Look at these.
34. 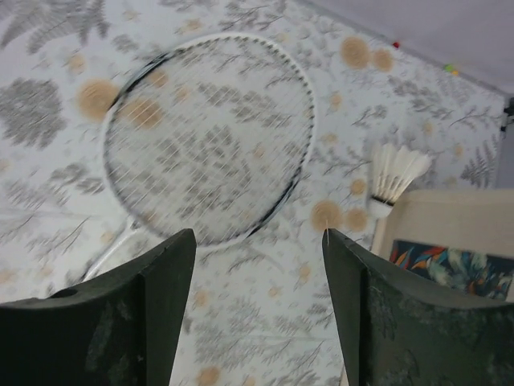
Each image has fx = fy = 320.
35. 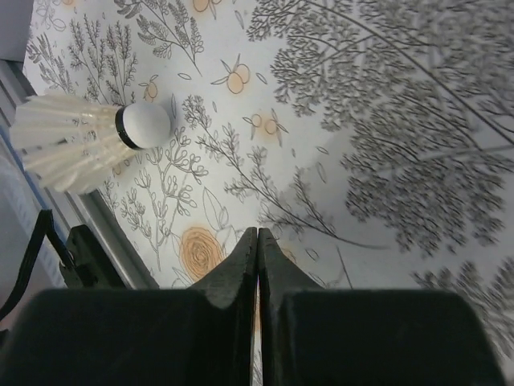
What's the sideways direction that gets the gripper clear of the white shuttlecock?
Right.
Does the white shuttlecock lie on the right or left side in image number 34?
Right.
